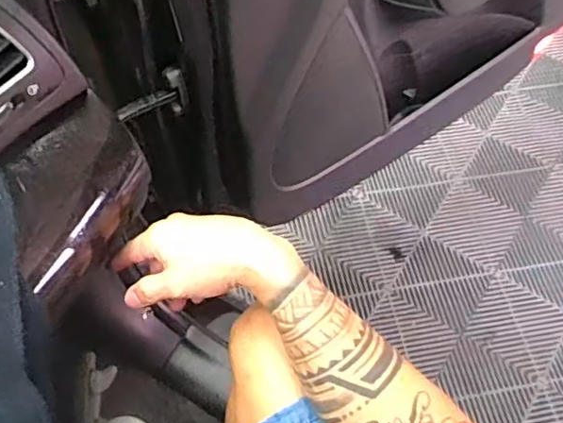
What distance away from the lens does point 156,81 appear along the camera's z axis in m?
0.69

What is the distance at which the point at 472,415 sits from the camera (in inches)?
55.45

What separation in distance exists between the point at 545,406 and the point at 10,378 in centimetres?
134.3

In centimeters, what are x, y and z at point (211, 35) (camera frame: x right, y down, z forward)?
(-7.6, -18.6, 63.0)

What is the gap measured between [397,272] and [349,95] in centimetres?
84.0

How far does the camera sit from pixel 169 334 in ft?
3.03

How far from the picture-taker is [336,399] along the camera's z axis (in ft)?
1.28

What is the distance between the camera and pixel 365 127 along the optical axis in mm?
917

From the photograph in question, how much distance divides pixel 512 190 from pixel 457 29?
2.809 ft

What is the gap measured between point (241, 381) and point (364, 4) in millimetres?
515

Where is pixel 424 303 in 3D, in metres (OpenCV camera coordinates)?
(0.364, 0.237, 1.534)

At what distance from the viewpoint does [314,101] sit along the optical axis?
2.619ft

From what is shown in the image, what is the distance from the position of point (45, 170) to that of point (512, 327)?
1372mm

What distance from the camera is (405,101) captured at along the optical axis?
3.608 feet

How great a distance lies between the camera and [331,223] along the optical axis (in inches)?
64.03

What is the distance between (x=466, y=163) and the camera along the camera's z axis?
1783 mm

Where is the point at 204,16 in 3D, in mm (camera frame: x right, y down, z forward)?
(-82, -201, 614)

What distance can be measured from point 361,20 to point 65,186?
50.8 centimetres
